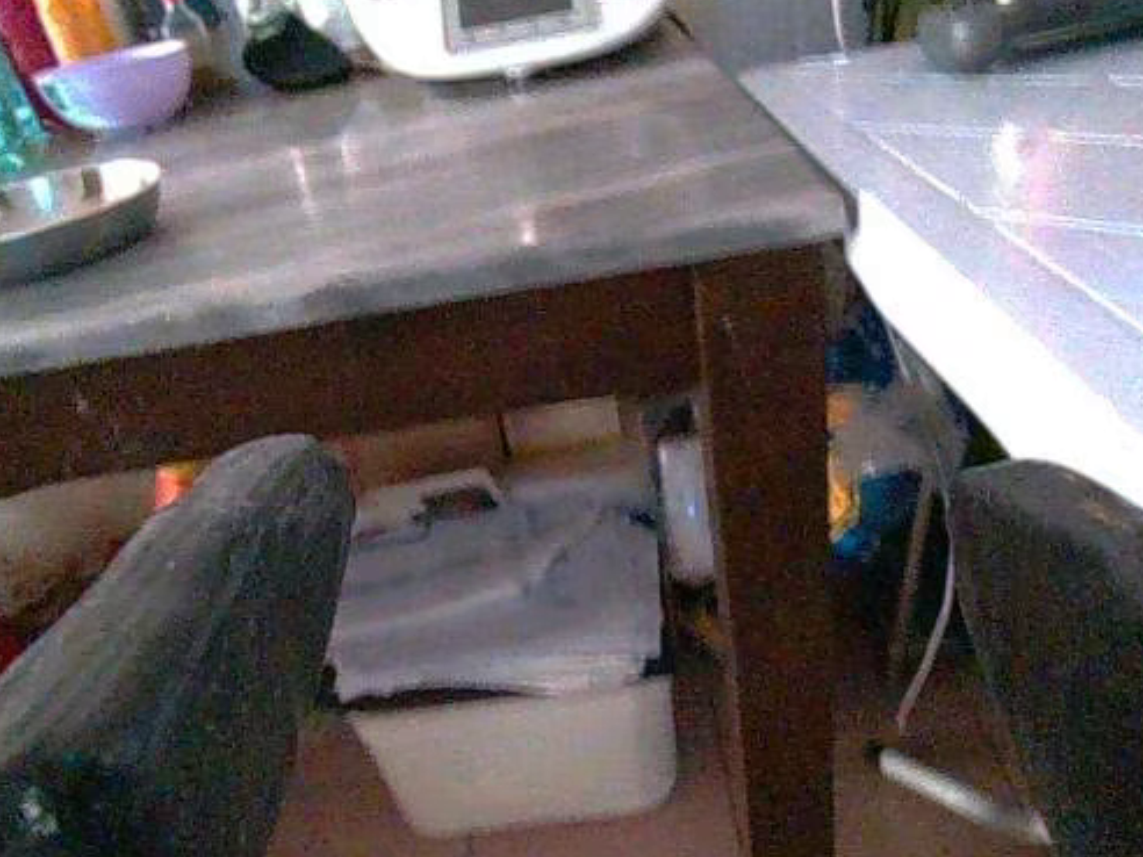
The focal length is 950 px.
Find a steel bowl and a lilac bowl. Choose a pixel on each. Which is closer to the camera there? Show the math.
Steel bowl: at (112, 205), depth ≈ 51.2 cm
Lilac bowl: at (128, 89), depth ≈ 86.5 cm
Depths: 51.2 < 86.5
Answer: steel bowl
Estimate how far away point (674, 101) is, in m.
0.637
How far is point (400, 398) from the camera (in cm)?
47.8
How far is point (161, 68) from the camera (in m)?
0.876
